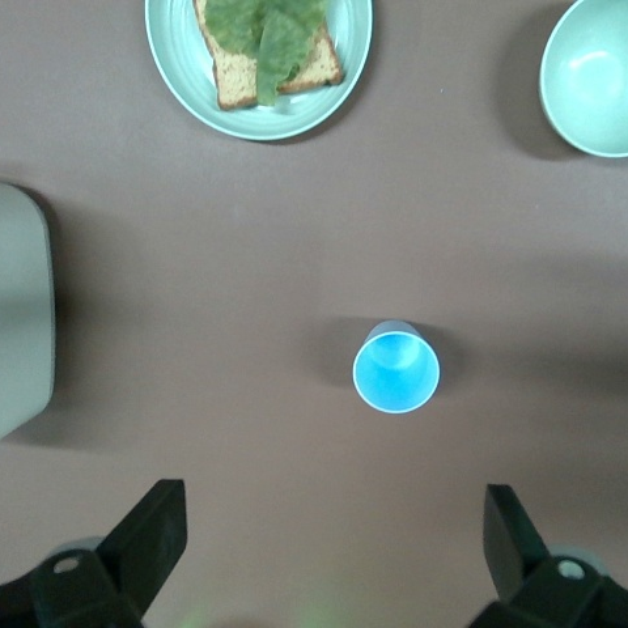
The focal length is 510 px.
fingertips to the blue cup at (397, 365) = 372 mm
